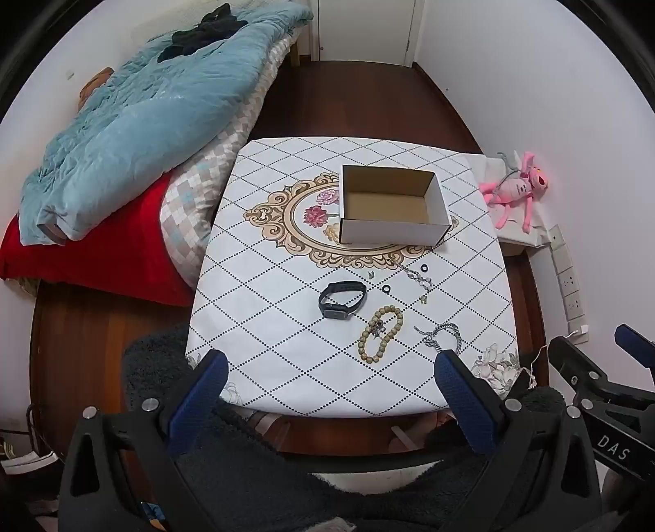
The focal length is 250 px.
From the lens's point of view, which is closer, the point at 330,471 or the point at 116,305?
the point at 330,471

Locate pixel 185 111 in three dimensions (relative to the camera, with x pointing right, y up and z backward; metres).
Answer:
(-0.319, 0.369, -0.394)

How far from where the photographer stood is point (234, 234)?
1.400 feet

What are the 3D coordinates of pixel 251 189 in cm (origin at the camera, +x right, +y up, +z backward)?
(-15.8, 17.9, -46.7)

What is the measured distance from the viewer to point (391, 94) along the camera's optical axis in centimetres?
139.0

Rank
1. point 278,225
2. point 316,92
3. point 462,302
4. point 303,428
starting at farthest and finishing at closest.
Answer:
1. point 316,92
2. point 303,428
3. point 278,225
4. point 462,302

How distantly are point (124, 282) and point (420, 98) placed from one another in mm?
2011

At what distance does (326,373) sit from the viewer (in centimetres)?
34.4

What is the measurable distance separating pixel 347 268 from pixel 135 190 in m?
0.446

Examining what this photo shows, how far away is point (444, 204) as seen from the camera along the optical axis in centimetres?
37.3

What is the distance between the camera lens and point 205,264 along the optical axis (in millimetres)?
405

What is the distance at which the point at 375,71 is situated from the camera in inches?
61.66

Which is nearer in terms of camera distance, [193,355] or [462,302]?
[193,355]

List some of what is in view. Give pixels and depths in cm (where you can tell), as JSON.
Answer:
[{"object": "open cardboard box", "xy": [389, 209], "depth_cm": 44.8}, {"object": "pink plush toy", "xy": [516, 188], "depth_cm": 71.4}, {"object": "wooden bead bracelet", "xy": [381, 334]}, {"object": "silver chain bracelet", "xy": [444, 336]}, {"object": "black wristband", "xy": [342, 301], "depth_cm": 38.5}, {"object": "thin chain necklace", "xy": [414, 276]}]

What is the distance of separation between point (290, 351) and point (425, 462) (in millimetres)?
298

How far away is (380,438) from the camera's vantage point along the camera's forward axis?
2.189 ft

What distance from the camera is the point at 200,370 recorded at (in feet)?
0.282

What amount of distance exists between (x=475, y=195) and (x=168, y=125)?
2.245 feet
